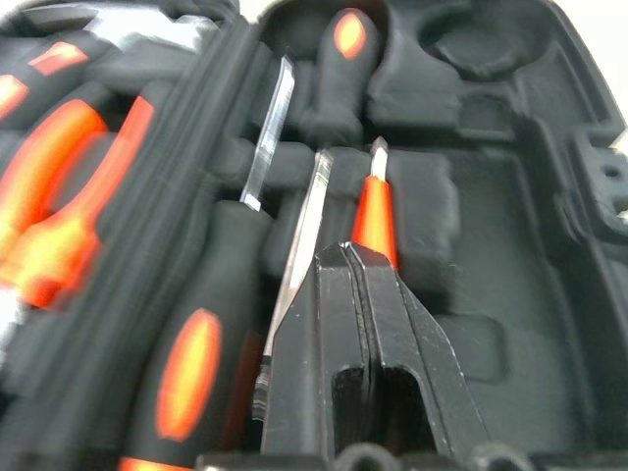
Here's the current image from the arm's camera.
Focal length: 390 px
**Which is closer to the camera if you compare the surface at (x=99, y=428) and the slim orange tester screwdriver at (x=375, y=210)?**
The surface at (x=99, y=428)

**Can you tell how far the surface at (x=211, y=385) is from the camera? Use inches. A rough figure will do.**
~4 inches

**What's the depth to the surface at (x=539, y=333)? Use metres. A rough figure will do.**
~0.11 metres

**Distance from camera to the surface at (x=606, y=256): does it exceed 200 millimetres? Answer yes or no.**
No

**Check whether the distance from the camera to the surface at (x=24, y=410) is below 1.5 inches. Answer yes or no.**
No

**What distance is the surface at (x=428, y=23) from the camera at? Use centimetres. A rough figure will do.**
~18 centimetres

